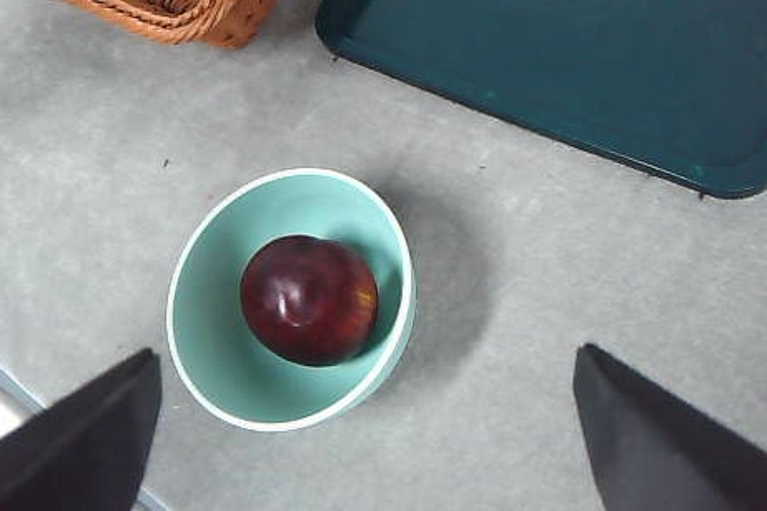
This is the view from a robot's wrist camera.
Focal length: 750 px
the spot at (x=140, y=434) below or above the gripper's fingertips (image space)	below
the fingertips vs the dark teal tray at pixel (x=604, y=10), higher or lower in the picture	lower
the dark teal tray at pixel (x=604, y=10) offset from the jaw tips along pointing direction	29.3 centimetres
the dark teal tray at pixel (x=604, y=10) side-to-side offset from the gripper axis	right by 12.2 centimetres
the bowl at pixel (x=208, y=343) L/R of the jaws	left
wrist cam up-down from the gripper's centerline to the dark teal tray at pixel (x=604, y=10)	up by 1.8 centimetres
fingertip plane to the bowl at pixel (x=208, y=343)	19.7 centimetres
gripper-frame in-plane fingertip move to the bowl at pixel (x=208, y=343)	left by 7.5 centimetres; down by 12.1 centimetres
